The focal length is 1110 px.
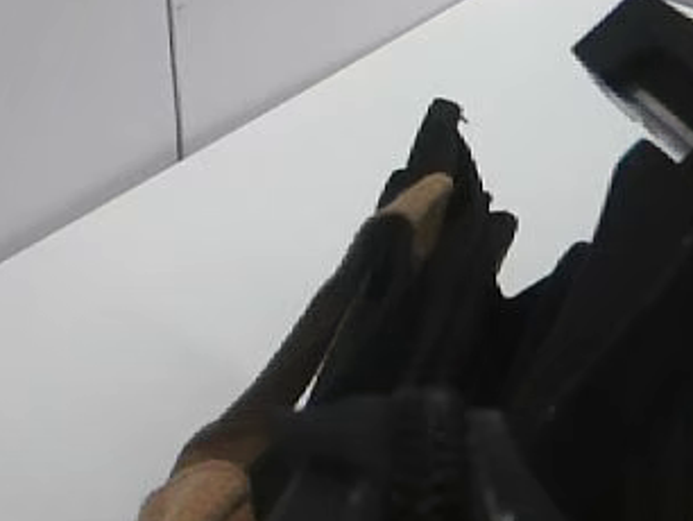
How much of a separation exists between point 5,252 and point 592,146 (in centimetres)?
35.5

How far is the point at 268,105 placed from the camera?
732 millimetres

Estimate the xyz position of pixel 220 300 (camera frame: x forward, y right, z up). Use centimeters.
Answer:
(55.3, -6.2, -1.9)

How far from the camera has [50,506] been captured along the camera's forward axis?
0.457m

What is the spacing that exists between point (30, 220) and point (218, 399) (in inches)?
6.83

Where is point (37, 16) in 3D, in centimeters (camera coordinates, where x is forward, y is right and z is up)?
(55.1, -15.2, 12.0)

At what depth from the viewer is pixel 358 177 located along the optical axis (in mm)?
638

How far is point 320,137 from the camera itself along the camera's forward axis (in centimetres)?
66.8

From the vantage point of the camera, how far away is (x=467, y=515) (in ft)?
0.306

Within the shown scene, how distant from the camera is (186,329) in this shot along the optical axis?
538 millimetres

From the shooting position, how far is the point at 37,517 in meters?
0.453

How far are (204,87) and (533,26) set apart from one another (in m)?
0.262

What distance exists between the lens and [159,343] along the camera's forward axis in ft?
1.740

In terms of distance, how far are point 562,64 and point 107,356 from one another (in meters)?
0.400

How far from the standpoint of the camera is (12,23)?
1.775ft

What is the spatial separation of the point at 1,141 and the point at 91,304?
0.320 feet

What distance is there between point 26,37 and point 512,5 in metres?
0.399

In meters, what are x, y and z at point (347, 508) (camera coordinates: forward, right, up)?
(0.093, 0.000, -0.020)
